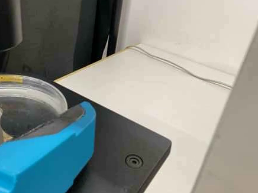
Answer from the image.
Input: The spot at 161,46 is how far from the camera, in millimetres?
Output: approx. 796 mm
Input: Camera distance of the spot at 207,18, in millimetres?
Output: approx. 693 mm
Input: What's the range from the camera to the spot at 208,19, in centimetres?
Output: approx. 69.2 cm
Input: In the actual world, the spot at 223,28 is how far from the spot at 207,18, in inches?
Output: approx. 1.9 in
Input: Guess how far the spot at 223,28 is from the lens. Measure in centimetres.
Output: approx. 68.6 cm
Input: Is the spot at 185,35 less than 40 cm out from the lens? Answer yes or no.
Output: no
